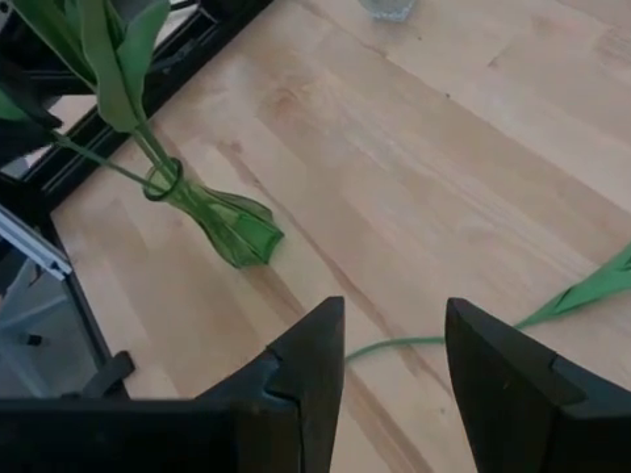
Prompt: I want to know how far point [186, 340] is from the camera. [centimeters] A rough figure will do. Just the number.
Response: 42

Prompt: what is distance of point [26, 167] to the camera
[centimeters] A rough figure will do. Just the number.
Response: 63

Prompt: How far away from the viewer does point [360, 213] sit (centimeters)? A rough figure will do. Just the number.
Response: 39

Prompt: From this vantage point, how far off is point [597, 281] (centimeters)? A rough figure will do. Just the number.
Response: 28

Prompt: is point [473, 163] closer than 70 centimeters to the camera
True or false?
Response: True.

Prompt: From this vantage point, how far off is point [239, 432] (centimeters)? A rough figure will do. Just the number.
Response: 4

